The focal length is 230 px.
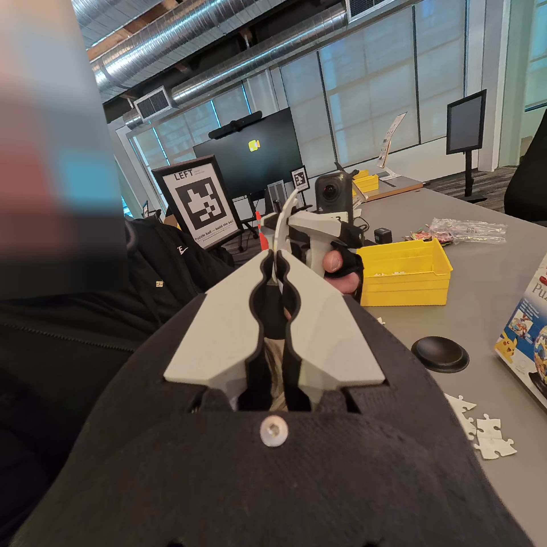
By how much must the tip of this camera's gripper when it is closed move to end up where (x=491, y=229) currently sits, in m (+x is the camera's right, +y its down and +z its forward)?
(0.758, -0.137, 0.646)

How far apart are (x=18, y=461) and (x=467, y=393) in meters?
0.593

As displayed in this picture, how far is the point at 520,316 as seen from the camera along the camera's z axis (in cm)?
36.2

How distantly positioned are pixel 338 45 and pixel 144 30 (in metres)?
3.165

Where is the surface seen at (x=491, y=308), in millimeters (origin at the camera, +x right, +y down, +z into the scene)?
(488, 78, 514)

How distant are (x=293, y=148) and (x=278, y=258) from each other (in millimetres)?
3862

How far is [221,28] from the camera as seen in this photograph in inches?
103.39

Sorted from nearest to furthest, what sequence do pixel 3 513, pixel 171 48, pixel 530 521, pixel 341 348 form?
1. pixel 341 348
2. pixel 3 513
3. pixel 530 521
4. pixel 171 48

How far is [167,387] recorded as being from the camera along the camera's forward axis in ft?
0.202

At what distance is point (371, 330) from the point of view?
0.079m

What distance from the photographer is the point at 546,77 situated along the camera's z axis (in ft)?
11.593

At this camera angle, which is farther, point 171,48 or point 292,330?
point 171,48

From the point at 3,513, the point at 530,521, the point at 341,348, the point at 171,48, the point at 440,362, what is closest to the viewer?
the point at 341,348

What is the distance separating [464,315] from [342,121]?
5098mm

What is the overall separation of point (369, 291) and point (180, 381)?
0.622 metres

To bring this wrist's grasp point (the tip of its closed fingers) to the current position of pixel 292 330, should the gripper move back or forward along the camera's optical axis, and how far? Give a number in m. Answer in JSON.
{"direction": "back", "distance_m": 0.074}

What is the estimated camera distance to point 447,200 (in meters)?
1.281

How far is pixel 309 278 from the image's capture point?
0.105m

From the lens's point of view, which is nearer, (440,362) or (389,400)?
(389,400)

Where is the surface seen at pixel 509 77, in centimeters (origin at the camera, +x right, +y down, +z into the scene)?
(371.1, -308.4, 360.9)

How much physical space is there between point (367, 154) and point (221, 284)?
5503mm

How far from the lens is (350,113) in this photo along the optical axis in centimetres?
441.2

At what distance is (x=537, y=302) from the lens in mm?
337

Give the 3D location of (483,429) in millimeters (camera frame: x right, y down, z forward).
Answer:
(295, 220, 323)

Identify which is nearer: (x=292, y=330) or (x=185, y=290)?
(x=292, y=330)

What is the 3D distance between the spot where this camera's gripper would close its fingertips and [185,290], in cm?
32.1

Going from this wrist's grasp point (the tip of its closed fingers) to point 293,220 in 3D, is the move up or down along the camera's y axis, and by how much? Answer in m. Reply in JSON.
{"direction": "up", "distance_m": 0.026}
